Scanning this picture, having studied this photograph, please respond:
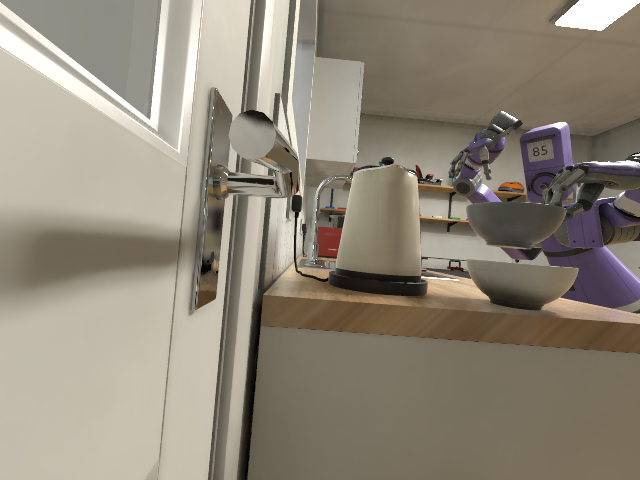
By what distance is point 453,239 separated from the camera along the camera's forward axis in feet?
10.85

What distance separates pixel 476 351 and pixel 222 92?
0.42 m

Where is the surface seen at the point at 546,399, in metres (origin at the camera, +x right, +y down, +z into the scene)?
(0.305, 0.215, 0.397)

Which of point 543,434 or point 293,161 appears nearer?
point 293,161

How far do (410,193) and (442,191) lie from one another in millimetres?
3059

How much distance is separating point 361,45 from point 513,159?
2.27 metres

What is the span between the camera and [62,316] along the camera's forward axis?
93 millimetres

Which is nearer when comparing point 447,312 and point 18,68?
point 18,68

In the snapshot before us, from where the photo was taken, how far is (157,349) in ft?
0.51

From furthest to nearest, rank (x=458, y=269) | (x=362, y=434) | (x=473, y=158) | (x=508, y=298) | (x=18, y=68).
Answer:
(x=458, y=269)
(x=473, y=158)
(x=508, y=298)
(x=362, y=434)
(x=18, y=68)

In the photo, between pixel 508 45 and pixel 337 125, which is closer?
pixel 337 125

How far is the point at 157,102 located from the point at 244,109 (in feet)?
0.45

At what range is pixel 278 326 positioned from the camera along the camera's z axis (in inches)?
15.20

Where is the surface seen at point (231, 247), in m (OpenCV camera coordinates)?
(-0.084, 0.007, 0.280)

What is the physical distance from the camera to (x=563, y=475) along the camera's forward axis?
0.40m

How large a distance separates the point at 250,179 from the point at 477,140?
113.8 centimetres

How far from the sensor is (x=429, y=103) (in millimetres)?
2960

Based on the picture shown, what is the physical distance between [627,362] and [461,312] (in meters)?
0.24

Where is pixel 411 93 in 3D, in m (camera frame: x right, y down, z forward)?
(0.869, -1.392, 2.803)

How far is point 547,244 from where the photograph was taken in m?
1.08

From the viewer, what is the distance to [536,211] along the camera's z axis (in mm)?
458

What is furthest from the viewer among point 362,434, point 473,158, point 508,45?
point 508,45

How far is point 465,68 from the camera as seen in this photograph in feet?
7.77
